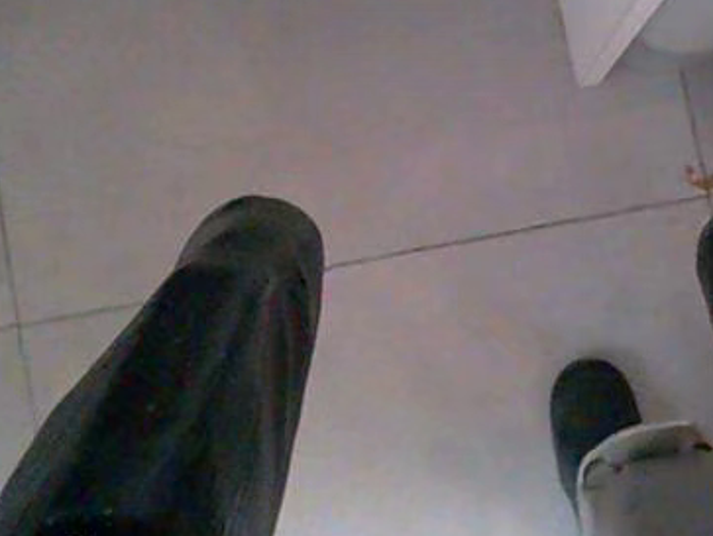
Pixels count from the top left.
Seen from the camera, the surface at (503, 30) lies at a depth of 24in.
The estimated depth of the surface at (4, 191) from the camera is 28in.
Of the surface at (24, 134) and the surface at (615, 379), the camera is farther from the surface at (24, 134).
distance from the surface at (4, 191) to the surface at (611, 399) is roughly 21in
